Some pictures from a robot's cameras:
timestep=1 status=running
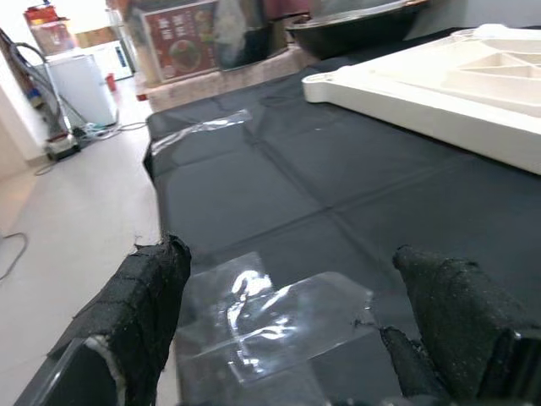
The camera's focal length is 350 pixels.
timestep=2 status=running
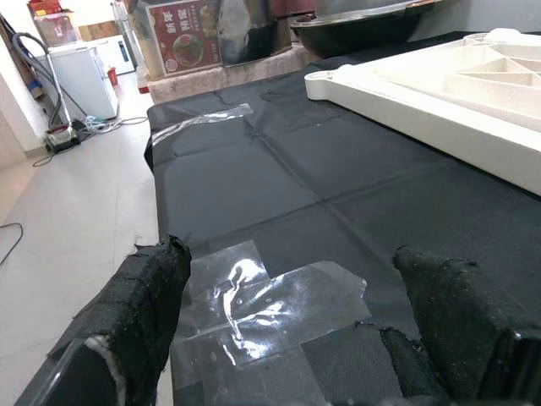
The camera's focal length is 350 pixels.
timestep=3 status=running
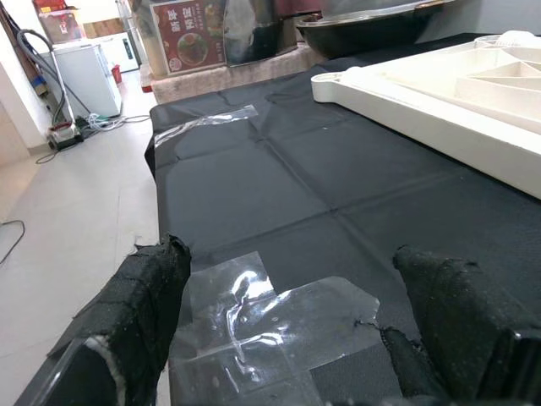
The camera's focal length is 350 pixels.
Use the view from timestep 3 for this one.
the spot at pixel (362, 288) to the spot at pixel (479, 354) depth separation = 6.3in.
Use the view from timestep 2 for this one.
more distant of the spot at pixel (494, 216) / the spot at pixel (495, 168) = The spot at pixel (495, 168).
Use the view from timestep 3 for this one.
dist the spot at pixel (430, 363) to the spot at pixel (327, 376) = 4.2in.
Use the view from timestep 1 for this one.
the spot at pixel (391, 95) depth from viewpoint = 17.6in.
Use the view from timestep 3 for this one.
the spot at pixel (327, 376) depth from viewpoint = 7.0in.
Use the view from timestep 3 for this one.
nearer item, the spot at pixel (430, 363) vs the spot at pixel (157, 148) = The spot at pixel (430, 363).
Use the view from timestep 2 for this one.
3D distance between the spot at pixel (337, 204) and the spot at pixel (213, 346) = 6.5in.
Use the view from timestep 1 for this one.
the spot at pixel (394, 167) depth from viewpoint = 14.2in.
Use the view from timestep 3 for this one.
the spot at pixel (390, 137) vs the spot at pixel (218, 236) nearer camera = The spot at pixel (218, 236).
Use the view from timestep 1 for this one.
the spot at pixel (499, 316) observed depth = 2.5in.
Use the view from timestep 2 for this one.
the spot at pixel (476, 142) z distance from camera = 13.1in.
